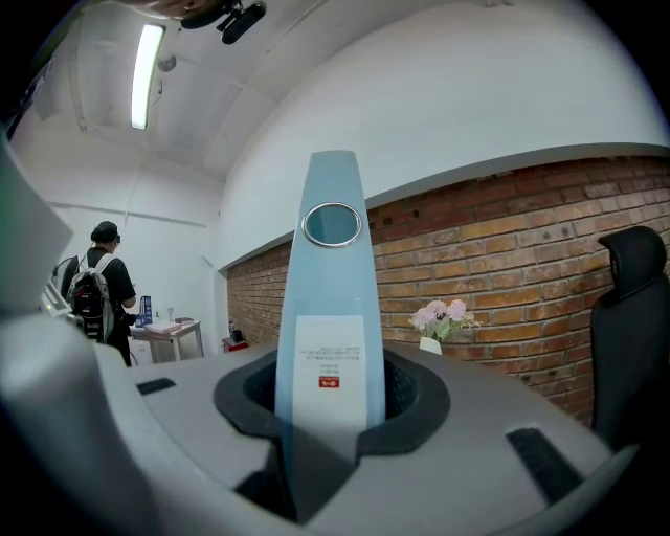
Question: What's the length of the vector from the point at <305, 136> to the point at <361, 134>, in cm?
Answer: 46.5 cm

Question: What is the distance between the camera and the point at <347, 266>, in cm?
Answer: 8.1 cm

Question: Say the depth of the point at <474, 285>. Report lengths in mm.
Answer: 416 mm

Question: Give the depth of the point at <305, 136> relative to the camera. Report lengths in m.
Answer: 0.824 m

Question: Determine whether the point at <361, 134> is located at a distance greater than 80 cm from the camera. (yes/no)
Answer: no

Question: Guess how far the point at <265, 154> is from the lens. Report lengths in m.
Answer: 1.197 m

